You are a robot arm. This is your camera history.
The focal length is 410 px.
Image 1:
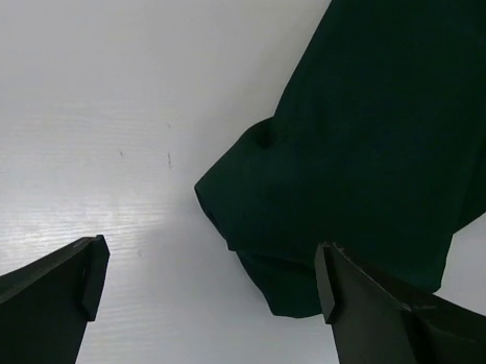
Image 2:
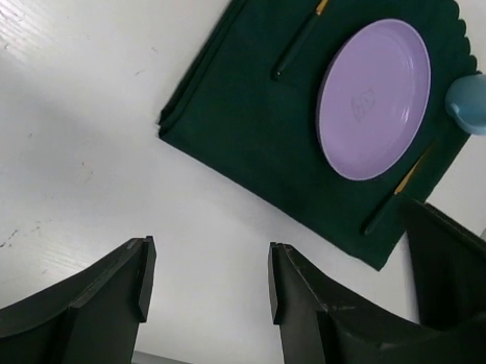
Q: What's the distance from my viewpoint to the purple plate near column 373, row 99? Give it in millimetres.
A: 552
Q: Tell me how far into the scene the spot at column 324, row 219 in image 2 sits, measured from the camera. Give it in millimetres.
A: 570
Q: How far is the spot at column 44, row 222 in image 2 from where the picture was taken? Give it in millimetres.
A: 373
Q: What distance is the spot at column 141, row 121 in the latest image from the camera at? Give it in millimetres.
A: 395
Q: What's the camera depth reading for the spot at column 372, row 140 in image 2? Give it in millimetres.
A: 576
